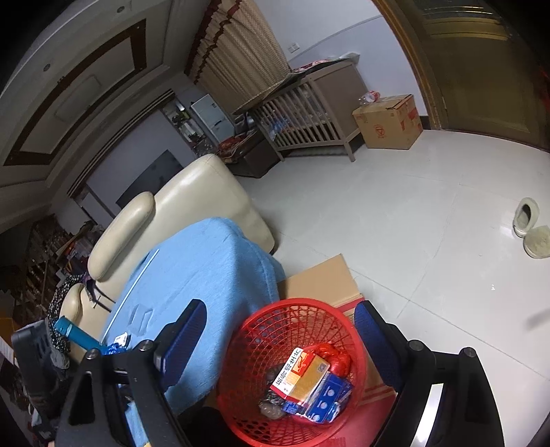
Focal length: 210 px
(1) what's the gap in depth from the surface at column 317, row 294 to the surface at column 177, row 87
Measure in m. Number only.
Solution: 3.02
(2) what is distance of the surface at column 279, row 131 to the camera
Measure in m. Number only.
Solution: 2.17
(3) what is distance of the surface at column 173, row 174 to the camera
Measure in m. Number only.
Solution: 4.14
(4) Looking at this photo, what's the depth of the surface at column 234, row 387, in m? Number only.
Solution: 0.29
